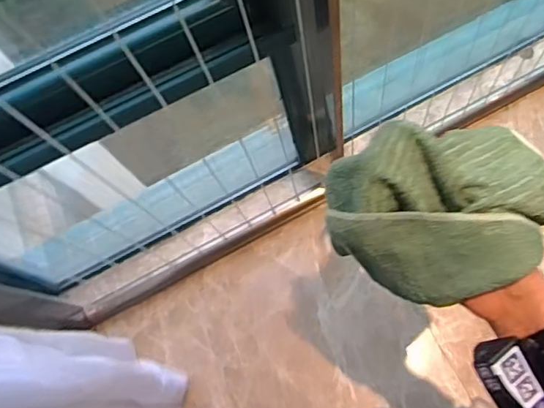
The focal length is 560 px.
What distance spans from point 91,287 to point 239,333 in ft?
0.910

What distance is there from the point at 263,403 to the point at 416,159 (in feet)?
2.201

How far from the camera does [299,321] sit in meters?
0.999

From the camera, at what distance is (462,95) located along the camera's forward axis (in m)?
1.050

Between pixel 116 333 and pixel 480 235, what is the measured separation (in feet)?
2.719

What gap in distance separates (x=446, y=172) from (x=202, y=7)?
367mm

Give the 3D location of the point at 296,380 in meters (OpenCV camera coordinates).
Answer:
(0.047, 0.290, 0.972)

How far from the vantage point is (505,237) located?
37.1cm

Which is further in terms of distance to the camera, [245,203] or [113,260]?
[245,203]

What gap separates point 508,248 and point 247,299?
0.694 meters

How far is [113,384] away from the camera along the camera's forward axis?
0.704m

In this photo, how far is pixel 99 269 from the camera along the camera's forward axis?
34.93 inches

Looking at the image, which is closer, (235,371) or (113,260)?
(113,260)

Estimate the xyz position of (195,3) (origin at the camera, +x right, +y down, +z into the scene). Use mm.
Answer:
(-84, -231, 625)

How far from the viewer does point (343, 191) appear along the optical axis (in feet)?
1.529

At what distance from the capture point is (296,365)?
0.979 metres

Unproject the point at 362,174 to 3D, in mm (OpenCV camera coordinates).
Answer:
(72, -25, 431)

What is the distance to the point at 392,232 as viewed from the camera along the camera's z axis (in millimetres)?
424

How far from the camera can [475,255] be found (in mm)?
382

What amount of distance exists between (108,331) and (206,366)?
196mm
